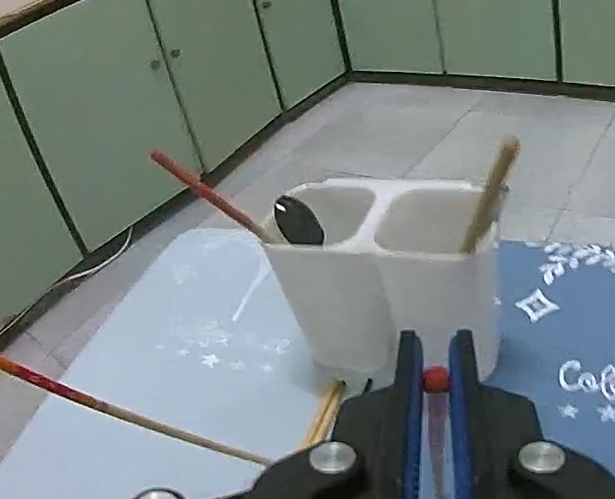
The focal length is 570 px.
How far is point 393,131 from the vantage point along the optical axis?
1.881 meters

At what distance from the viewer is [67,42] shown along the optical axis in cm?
140.0

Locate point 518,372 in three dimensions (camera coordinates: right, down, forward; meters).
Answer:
(0.144, 0.088, 0.368)

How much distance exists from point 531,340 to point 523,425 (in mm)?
325

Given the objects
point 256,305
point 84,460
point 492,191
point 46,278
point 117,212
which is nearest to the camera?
point 492,191

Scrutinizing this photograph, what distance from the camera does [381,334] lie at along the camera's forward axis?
389mm

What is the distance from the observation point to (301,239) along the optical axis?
1.289ft

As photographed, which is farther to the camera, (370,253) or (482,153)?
(482,153)

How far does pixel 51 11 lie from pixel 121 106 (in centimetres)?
36.4

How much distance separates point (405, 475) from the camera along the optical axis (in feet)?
0.264

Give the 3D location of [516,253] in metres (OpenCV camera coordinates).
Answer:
(0.179, 0.004, 0.462)

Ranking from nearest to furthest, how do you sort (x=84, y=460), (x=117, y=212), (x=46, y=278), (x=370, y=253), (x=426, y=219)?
1. (x=370, y=253)
2. (x=426, y=219)
3. (x=84, y=460)
4. (x=46, y=278)
5. (x=117, y=212)

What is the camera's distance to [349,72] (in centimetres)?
235.9

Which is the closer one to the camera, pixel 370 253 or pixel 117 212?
pixel 370 253

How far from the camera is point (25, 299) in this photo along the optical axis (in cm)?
150.7

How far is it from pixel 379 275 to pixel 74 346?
1290 millimetres

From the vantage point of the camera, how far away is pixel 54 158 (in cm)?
147.8

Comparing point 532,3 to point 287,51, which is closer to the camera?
point 532,3

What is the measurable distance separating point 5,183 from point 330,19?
1.439 metres

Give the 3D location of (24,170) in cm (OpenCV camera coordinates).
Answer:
(-80.1, -19.9, 142.2)

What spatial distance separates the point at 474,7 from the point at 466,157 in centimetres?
62.3

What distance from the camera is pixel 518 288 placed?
16.92 inches

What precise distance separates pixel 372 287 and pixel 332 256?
0.034m
